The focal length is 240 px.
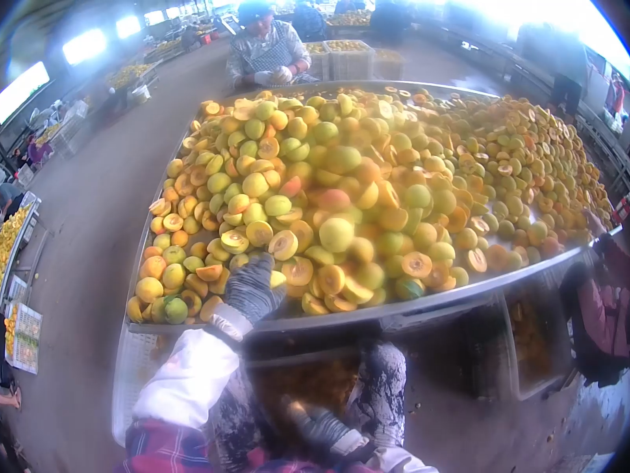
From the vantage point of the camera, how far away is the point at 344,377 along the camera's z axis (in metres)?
0.597

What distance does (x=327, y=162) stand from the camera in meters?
0.590

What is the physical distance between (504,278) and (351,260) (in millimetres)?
396

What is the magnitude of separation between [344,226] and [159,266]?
436 millimetres

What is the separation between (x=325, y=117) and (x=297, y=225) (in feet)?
1.102

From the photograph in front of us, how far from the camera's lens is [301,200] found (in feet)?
1.878

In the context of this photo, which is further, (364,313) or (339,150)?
(339,150)

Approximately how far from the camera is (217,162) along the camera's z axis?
1.956 ft

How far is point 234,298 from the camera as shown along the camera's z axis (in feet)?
1.226

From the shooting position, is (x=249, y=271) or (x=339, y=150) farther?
(x=339, y=150)

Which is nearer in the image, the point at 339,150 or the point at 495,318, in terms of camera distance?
the point at 339,150

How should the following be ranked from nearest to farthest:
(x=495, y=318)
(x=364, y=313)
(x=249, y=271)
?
(x=249, y=271), (x=364, y=313), (x=495, y=318)

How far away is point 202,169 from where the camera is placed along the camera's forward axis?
2.118 ft

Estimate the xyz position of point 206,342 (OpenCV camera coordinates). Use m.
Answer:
(-0.151, 0.148, 0.291)

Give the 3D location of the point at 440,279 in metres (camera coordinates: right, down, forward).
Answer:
(0.265, 0.088, 0.458)

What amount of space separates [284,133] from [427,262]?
480 mm

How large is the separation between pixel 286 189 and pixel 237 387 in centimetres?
45.5

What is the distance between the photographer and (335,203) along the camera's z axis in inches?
20.64

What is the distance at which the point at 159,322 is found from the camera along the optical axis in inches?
17.17

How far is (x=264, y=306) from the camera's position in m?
0.375

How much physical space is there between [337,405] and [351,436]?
294 mm

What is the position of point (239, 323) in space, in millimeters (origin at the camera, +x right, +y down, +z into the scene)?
(-115, 132, 341)

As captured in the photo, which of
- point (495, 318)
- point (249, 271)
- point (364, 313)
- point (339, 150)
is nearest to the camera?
point (249, 271)
